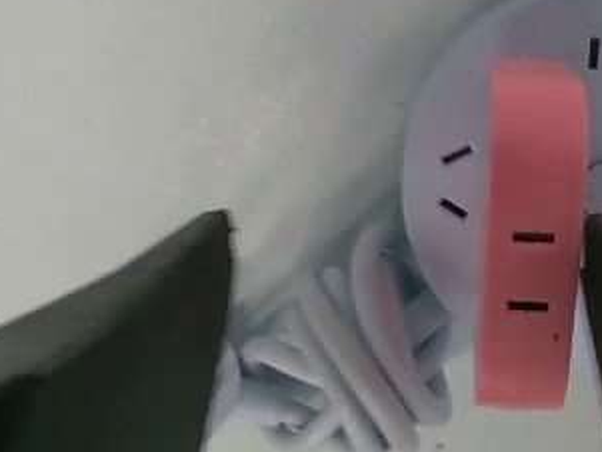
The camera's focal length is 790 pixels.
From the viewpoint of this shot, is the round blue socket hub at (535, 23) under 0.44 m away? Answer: yes
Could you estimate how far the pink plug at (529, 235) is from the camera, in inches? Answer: It's 5 in away.
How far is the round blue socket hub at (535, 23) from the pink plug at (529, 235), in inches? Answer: Best guess: 3 in.
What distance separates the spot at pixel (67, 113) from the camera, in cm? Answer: The depth is 23 cm.
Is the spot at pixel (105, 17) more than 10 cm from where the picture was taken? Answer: yes
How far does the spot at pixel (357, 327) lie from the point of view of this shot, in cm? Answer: 20 cm or so.
